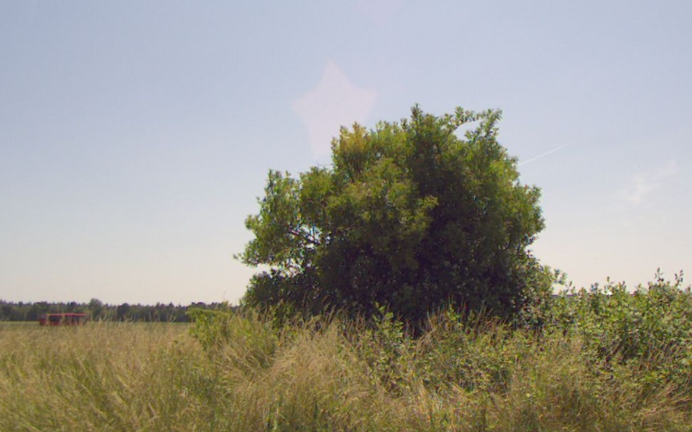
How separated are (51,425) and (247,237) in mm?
8797

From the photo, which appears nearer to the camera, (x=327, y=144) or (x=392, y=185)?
(x=392, y=185)

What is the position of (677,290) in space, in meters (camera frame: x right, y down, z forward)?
(6.59, 1.43, 14.95)

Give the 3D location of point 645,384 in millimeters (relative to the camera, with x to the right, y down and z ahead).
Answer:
(4066, 2189, 10065)

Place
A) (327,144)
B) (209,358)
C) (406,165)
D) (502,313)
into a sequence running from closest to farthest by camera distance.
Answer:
1. (209,358)
2. (502,313)
3. (406,165)
4. (327,144)

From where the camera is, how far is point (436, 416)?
8.20 m

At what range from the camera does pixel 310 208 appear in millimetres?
17071

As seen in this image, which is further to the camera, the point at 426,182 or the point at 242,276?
the point at 242,276

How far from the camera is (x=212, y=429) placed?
7.38 metres

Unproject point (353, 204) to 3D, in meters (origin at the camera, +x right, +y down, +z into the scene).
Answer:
(0.13, -0.19, 14.43)

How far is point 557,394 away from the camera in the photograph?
9.97m

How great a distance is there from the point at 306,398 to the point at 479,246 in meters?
7.84

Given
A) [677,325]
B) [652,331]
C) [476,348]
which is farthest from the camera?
[677,325]

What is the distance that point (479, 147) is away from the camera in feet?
51.9

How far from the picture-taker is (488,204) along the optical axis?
1562 centimetres

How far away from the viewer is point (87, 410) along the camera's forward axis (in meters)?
8.02

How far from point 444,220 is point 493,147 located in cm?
193

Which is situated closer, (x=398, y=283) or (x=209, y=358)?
(x=209, y=358)

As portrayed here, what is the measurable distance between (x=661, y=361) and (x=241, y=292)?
8.34 m

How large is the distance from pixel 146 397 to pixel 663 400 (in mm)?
7384

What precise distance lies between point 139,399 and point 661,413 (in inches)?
271

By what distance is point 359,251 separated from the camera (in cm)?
1516

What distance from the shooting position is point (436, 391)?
966 cm
